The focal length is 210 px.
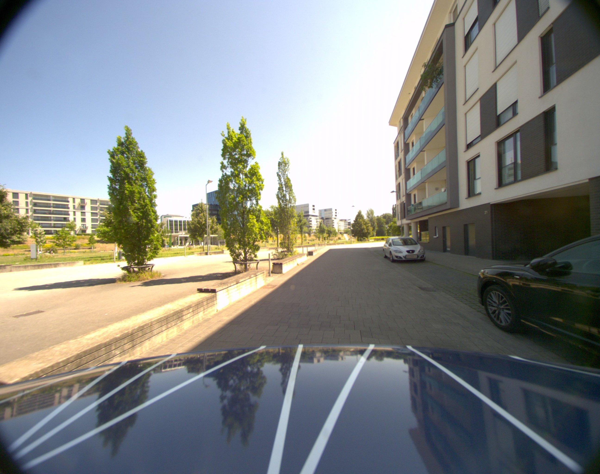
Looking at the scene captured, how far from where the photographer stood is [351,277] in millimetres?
8560

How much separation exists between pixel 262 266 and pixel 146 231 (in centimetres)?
614

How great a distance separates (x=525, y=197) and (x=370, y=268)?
6.92 m

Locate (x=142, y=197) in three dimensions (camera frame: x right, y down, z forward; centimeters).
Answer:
(-701, -187, 934)

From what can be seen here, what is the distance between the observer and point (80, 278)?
11153 millimetres

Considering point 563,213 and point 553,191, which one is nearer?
point 553,191

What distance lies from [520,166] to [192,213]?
33.3 m

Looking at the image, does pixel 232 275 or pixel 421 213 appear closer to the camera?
pixel 232 275

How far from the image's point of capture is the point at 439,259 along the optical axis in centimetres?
1262

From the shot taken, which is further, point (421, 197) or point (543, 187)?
point (421, 197)

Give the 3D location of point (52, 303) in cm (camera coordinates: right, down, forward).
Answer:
(-805, 207, 681)

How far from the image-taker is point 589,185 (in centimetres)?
660

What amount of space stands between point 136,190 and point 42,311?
531 cm

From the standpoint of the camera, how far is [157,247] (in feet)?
32.4

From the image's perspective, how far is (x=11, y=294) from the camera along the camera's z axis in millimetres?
8130

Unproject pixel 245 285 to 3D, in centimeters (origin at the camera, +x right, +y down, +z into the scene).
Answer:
(-163, 136, 615)

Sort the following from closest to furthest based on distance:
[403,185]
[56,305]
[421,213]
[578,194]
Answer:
1. [56,305]
2. [578,194]
3. [421,213]
4. [403,185]

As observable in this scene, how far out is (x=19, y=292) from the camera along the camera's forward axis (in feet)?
27.7

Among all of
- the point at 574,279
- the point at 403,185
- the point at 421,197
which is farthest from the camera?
the point at 403,185

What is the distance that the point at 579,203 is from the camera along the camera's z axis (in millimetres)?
9805

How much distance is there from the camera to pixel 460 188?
1358cm

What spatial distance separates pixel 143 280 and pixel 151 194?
3938 mm

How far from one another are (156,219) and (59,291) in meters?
4.41
